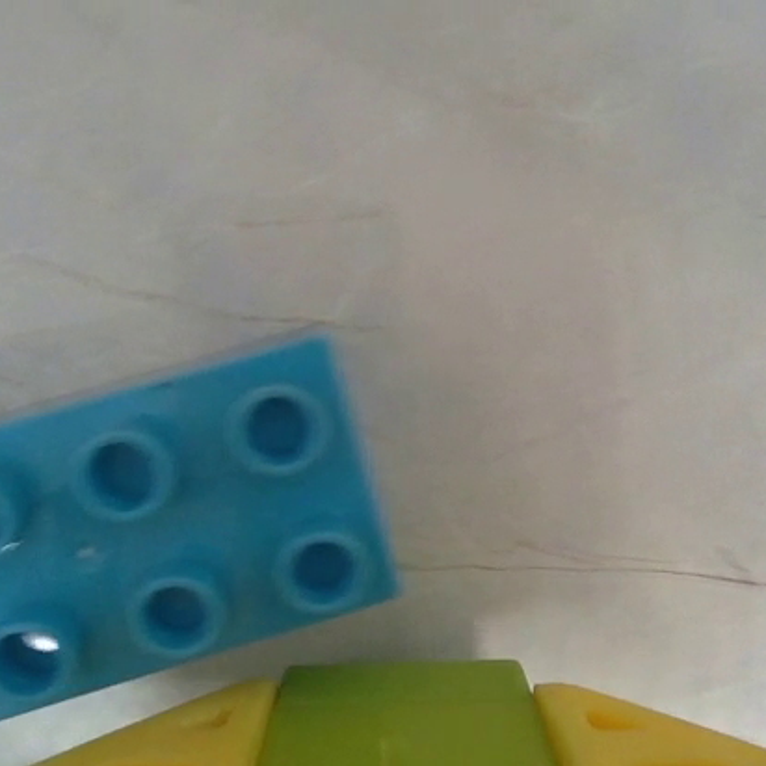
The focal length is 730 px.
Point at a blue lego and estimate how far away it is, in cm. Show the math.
Pixel: (19, 566)
Endpoints: (39, 415), (116, 681)
Apparent size = sqrt((116 - 39)**2 + (681 - 415)**2) = 277 px
Physical size ~ 3.0 cm
Distance = focal length * physical size / apparent size = 730 * 3.0 / 277 = 7.9 cm
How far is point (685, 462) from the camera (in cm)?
10.7
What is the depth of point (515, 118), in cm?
9.3
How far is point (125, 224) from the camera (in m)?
0.089
